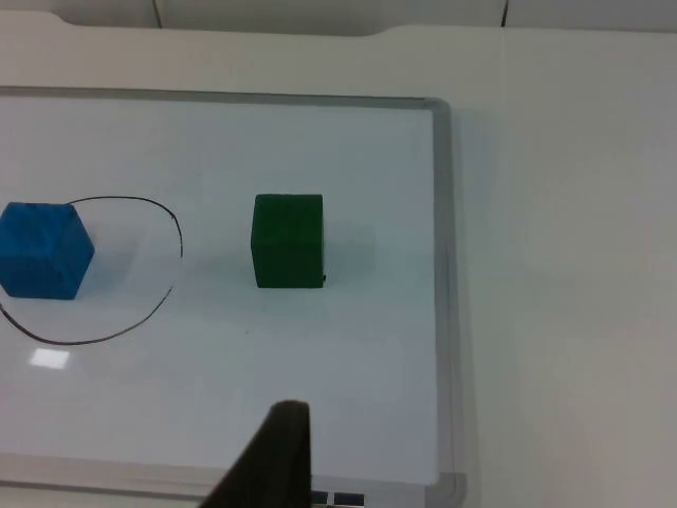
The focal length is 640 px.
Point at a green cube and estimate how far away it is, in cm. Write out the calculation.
Location: (288, 239)
Edges: (287, 194), (287, 288)
Size in the image = 288 - 194 = 94 px
Real size: about 6.8 cm
Distance = focal length * real size / size in the image = 640 * 6.8 / 94 = 46.3 cm
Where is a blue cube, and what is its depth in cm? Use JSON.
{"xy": [42, 250], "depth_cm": 43.3}
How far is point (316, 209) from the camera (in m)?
0.45
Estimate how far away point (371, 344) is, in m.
0.44
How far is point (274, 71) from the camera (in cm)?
65.4
